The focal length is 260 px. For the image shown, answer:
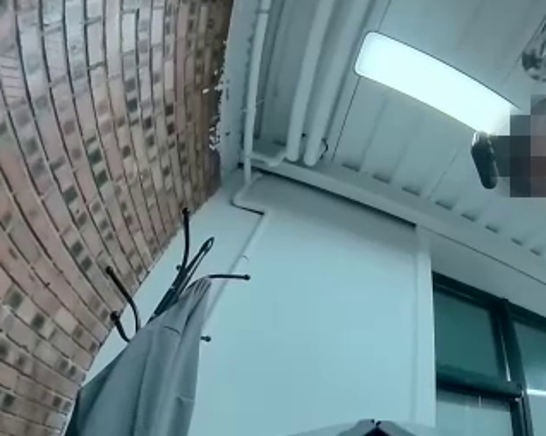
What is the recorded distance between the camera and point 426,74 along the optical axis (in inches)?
37.66

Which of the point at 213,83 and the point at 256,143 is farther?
the point at 256,143

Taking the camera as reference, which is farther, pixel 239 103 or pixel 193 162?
pixel 239 103

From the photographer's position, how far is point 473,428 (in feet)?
2.843

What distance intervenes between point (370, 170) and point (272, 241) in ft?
2.898

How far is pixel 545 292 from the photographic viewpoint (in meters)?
1.357

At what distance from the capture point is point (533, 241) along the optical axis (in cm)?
141.8

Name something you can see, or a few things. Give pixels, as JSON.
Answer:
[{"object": "garment", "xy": [127, 402]}]

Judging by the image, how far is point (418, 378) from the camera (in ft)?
2.669

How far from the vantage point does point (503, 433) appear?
0.792 meters

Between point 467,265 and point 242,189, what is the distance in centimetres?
171.6

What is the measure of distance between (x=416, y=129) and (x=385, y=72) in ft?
2.020

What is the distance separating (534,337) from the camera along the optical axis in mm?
1337

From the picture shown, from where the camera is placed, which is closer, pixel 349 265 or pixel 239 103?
pixel 349 265

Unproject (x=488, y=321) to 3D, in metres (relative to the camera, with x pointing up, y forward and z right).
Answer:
(-0.777, 1.492, 1.723)

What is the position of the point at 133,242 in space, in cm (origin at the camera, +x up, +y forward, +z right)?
(-7.5, 108.3, -56.6)

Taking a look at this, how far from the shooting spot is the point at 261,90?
1.737 metres

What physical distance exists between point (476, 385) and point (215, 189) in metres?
2.030
